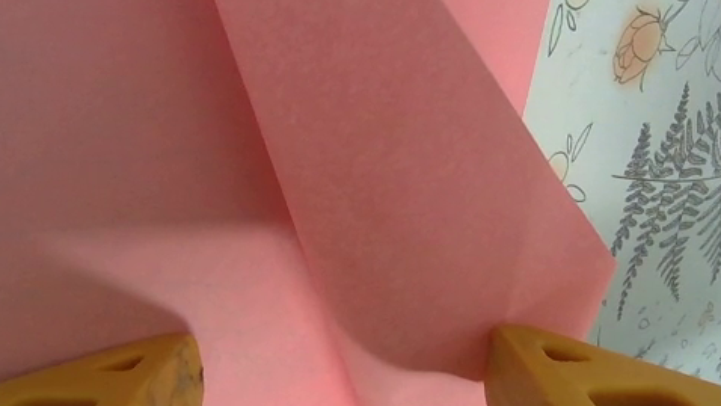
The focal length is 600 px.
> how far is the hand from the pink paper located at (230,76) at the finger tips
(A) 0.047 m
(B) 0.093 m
A
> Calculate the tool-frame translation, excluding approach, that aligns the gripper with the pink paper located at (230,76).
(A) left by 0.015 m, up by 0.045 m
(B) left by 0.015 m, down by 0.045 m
A
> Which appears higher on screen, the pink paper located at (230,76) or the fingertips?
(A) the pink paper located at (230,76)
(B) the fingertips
A
